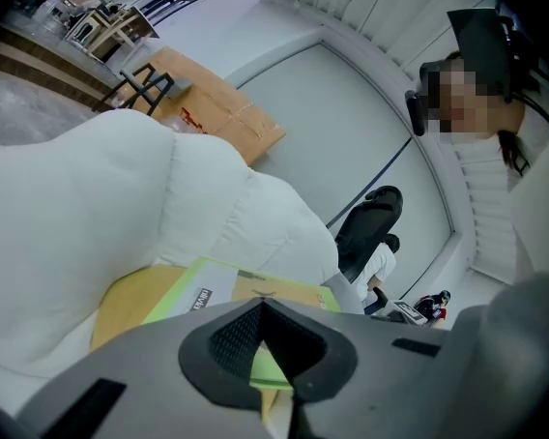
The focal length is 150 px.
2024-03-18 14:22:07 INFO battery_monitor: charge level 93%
What's the camera's distance to the point at [133, 291]? Measure in centimeters.
14.4
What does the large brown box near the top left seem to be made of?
Cardboard
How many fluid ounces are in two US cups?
16 fluid ounces
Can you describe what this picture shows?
A tilted view past a dark gripper shows a puffy white object, a green and yellow package, a brown box, a black chair and a few people in a white-walled room.
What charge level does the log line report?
The log line reports a charge level of 93%.
How much is the distance from the point at [144, 276] to the cardboard box @ [214, 113]? Measure in centimeters.
130.6
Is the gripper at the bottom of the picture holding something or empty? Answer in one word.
Empty
For this image, determine the depth of the spot @ [370, 225]. Measure in centimeters.
71.8
